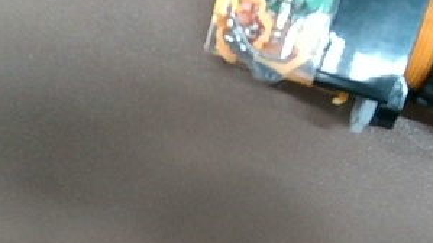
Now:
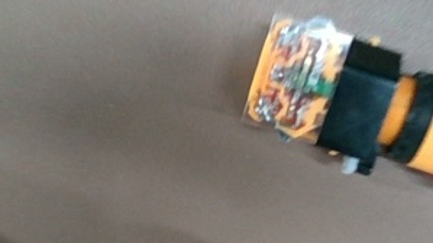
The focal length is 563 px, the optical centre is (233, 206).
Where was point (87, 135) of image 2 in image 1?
out of view
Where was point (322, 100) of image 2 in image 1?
[321, 16]
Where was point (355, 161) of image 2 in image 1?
[371, 107]
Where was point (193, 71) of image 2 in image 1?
[139, 3]
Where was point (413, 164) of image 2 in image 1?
out of view
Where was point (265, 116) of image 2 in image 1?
[239, 44]
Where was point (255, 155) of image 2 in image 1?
[228, 119]
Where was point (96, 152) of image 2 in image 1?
[10, 121]
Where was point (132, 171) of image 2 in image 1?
[60, 146]
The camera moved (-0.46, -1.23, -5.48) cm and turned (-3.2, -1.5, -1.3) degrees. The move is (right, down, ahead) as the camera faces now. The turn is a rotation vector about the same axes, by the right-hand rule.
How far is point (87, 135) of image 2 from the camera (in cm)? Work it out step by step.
Same point in image 1: out of view, so can't triangulate
Estimated depth ≈ 19.8 cm
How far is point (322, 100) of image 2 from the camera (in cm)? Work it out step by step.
Same point in image 1: (321, 16)
Lens distortion: small
With the camera's turn undone = (321, 16) rotated by (3.2, 1.5, 1.3) degrees = (343, -18)
Parallax in y = -18 - 100 = -118 px
Pixels from centre = -18 - 206 = -224 px
Depth = (focal length · move down - pixels from centre · move ahead) / parallax = (563 · (-1.23) - (-224) · (-5.48)) / (-118) = (-692.49 - 1227.52) / (-118) = -1920.01 / (-118) = 16.3 cm
